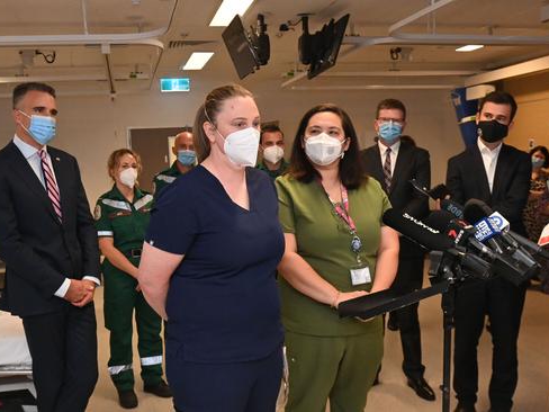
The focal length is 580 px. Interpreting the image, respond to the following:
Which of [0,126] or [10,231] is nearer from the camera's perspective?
[10,231]

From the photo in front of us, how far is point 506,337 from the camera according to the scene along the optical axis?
9.93 ft

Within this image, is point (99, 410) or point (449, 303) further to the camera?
point (99, 410)

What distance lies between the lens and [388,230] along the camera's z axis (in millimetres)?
2355

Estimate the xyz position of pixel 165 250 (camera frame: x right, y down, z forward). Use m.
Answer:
(-0.31, 0.13, 1.69)

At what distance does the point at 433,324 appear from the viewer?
17.0 ft

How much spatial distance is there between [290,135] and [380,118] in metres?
6.03

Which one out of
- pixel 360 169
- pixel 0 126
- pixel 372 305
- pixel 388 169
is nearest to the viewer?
pixel 372 305

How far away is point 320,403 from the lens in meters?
2.16

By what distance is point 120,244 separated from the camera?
3.73 meters

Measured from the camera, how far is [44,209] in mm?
2556

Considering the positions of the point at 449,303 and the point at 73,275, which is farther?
the point at 73,275

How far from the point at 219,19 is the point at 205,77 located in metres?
3.98

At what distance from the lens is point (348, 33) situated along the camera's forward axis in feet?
21.0

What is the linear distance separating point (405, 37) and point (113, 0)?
2386mm

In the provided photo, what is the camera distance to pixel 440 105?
9.93 meters

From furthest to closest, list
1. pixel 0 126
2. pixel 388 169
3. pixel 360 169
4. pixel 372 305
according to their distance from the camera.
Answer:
pixel 0 126 > pixel 388 169 > pixel 360 169 > pixel 372 305

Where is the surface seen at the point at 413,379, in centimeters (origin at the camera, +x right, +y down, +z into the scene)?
(89, 111, 368)

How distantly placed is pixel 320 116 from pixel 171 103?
7265 millimetres

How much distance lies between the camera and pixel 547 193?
4.00 metres

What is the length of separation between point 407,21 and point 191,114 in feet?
18.4

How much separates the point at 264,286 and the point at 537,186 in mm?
5084

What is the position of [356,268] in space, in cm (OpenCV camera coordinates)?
(31, 24, 220)
